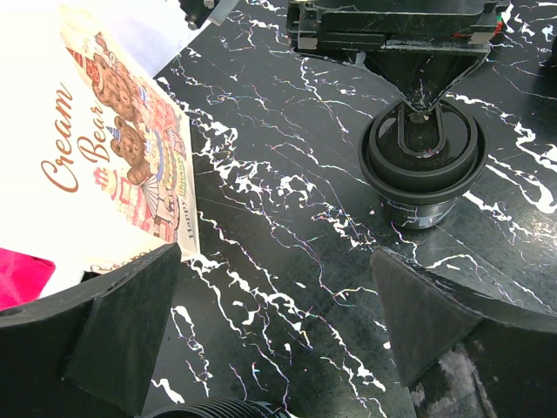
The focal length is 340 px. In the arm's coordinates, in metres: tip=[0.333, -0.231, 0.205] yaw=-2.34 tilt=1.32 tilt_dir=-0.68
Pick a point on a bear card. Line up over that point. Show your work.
Bear card: pixel (97, 167)
Spot straight below the gripper: (341, 317)
Error right in the picture ~ -0.162 m
Error up in the picture ~ 0.098 m
Picture right, in the arm's axes = (cos(yaw), sin(yaw)) = (cos(-2.34), sin(-2.34)) = (-0.696, -0.718)
Picture up, in the arm's axes = (-sin(yaw), cos(yaw)) = (0.718, -0.696)
Move = error right * picture right + error up * picture up = -0.162 * (-0.696, -0.718) + 0.098 * (0.718, -0.696) = (0.183, 0.048) m
Target = tip + move = (0.333, -0.231) + (0.183, 0.048) = (0.516, -0.183) m
Length of the move = sqrt(0.183**2 + 0.048**2) = 0.189 m
Lined up before the move (within 0.02 m)? 0.189 >= 0.02, so no
